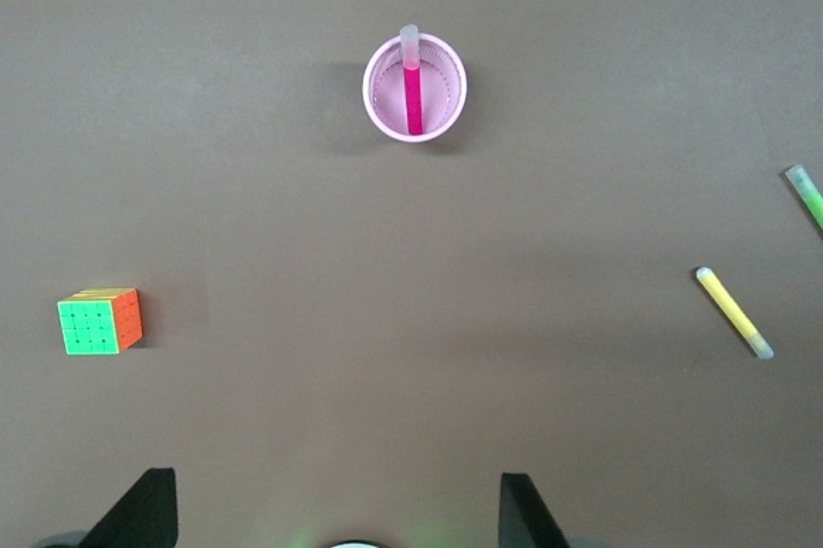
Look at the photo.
The lateral and vertical move bringing the gripper in line with the pink marker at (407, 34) is 38 millimetres to the right and 252 millimetres up.
The axial distance from the jaws to the pink marker is 310 millimetres.
